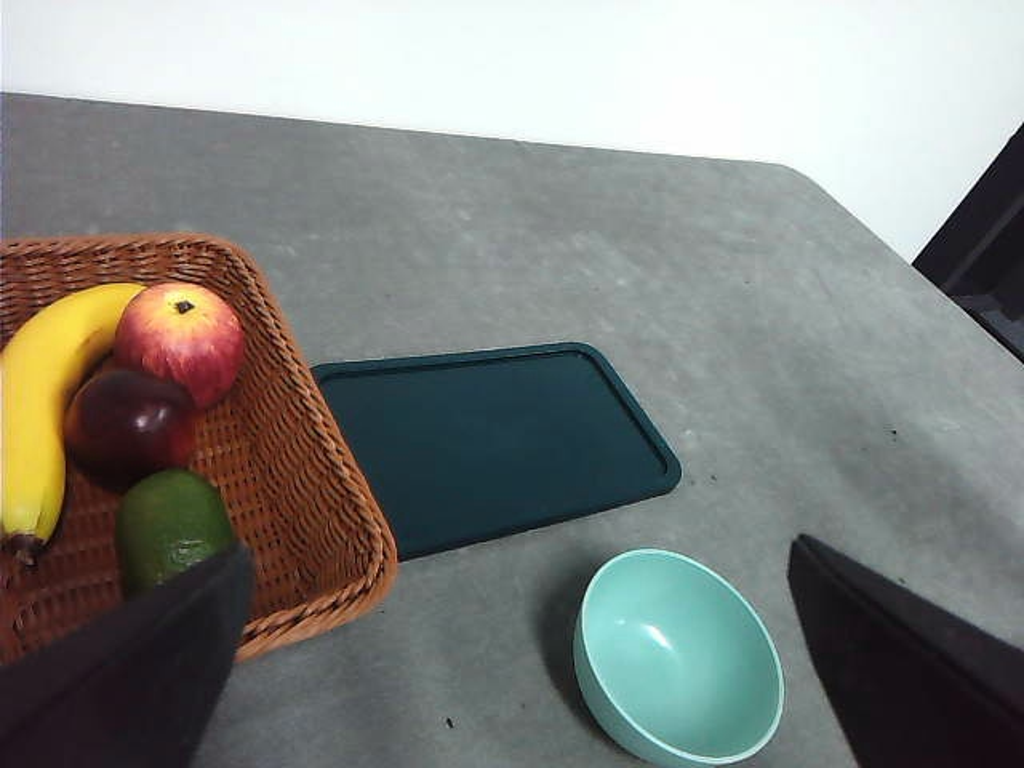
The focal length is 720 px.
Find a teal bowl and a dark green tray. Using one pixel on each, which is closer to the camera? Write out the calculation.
Teal bowl: pixel (679, 655), depth ≈ 44.7 cm
Dark green tray: pixel (490, 439), depth ≈ 53.5 cm
Depths: 44.7 < 53.5
Answer: teal bowl
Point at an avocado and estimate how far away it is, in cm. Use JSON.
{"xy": [170, 527], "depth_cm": 33.9}
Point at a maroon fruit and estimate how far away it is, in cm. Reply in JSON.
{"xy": [130, 426], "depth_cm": 36.7}
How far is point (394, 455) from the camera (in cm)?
49.5
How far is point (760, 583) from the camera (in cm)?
53.0
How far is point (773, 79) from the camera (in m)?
1.034
